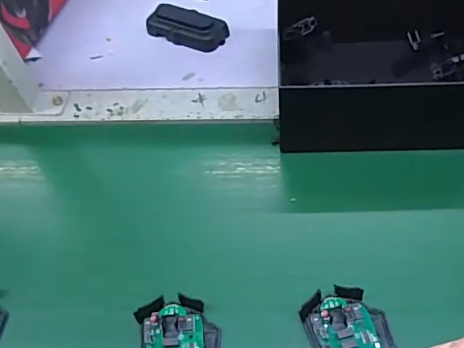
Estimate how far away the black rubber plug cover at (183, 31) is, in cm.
59.1
